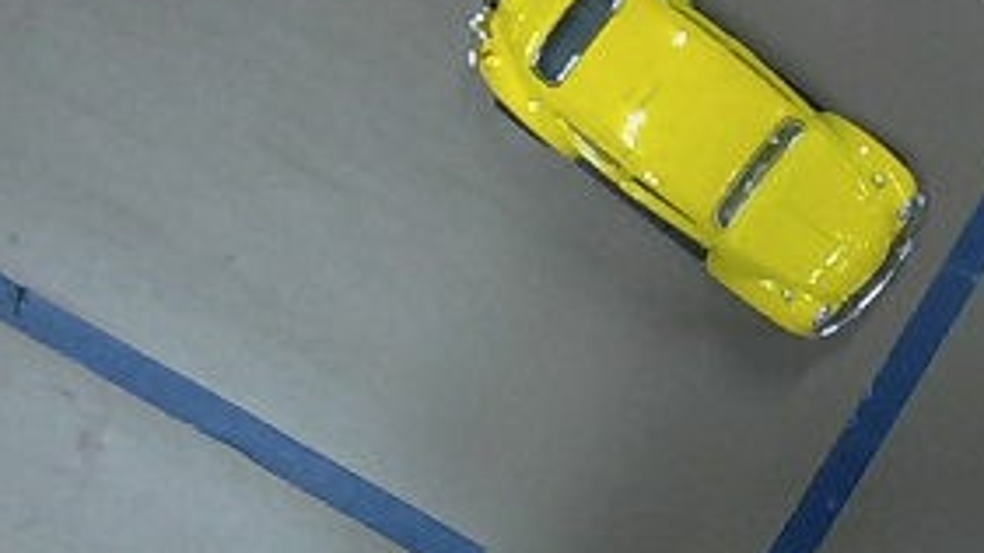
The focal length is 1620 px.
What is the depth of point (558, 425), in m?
0.394
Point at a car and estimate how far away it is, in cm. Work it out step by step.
Location: (796, 208)
Edge pixels: (636, 204), (752, 55)
Size in pixels = √((752 − 636)² + (204 − 55)²) = 189 px
Actual size ≈ 4.2 cm
Distance from the camera = focal length × actual size ÷ size in pixels = 1620 × 4.2 ÷ 189 = 36.0 cm
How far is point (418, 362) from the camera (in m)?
0.391
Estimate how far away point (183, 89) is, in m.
0.383
